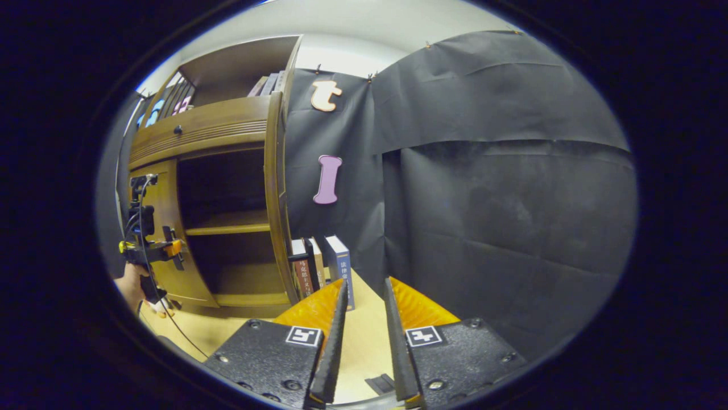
The spot at (325, 209) sits 114.7 cm from the camera.
The distance from the spot at (297, 230) to the spot at (325, 209) is 24.0 cm.
Between the spot at (237, 125) and the spot at (321, 217), the greater distance from the camera belongs to the spot at (321, 217).
